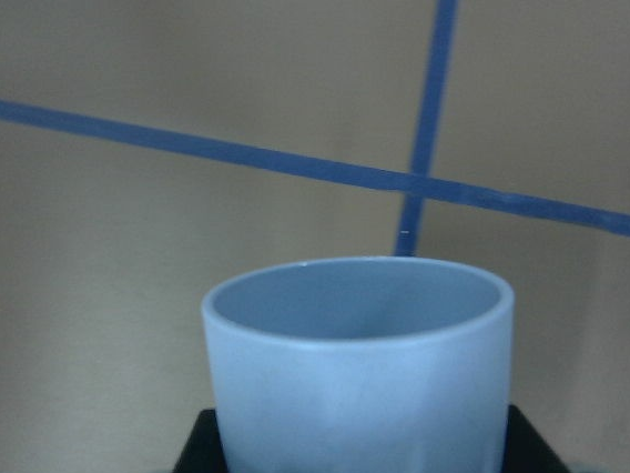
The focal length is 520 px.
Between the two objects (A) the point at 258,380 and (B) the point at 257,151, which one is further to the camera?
(B) the point at 257,151

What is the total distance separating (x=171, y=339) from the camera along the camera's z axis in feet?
0.824

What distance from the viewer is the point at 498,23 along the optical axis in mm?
245

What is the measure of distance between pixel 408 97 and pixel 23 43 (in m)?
0.193

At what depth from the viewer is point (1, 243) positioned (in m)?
0.257

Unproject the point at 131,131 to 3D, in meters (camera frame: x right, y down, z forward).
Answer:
(-0.090, -0.051, 0.254)

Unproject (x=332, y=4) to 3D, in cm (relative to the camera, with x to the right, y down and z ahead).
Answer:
(0.8, -11.2, 25.0)

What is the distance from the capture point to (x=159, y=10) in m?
0.254

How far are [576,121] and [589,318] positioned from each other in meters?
0.092

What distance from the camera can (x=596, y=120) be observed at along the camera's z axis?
0.792 feet

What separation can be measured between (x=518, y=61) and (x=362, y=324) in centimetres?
15.3

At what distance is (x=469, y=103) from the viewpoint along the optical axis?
24.5cm

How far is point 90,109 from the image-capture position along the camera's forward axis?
10.06 inches

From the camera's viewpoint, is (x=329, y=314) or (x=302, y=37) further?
(x=302, y=37)

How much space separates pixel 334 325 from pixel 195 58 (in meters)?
0.154

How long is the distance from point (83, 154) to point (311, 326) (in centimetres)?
15.5

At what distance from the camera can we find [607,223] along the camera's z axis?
24.0 centimetres

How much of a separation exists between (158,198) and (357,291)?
4.87 inches

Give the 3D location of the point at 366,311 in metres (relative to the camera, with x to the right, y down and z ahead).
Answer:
(0.018, 0.026, 0.179)

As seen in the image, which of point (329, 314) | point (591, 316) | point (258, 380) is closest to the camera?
point (258, 380)

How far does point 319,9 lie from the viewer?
0.250 metres

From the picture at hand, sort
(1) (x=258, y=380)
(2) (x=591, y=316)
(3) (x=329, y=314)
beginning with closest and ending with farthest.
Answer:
(1) (x=258, y=380) < (3) (x=329, y=314) < (2) (x=591, y=316)

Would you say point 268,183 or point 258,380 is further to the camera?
point 268,183
